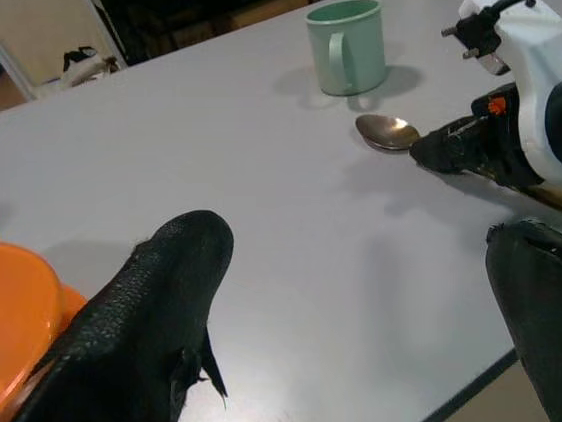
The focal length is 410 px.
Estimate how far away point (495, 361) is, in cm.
18.8
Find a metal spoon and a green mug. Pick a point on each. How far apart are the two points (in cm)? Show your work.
Metal spoon: pixel (385, 133), depth ≈ 35.8 cm
Green mug: pixel (345, 29), depth ≈ 39.2 cm
Gap across the image ≈ 11.1 cm
Depth gap = 39.2 - 35.8 = 3.4 cm
Total distance = √(gap across the image² + depth gap²) = √(11.1² + 3.4²) = 11.6 cm
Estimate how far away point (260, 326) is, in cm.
23.2
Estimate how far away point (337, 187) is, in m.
0.32
